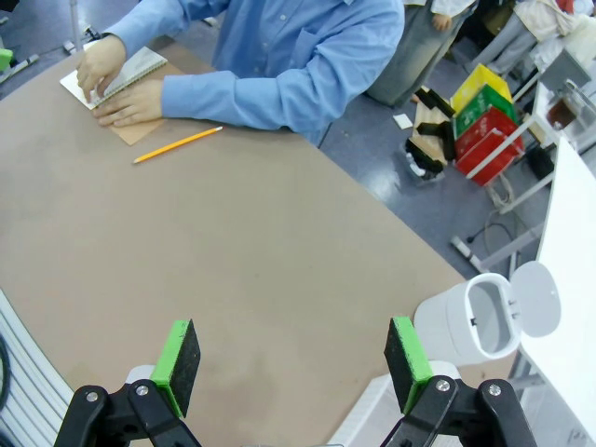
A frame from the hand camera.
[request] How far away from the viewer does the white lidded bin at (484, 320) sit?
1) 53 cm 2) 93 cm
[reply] 1)
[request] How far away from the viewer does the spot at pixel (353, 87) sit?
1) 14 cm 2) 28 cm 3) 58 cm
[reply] 3)
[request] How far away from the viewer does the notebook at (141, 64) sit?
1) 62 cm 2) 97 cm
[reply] 1)
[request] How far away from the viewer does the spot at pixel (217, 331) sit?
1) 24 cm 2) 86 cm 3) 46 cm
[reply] 3)
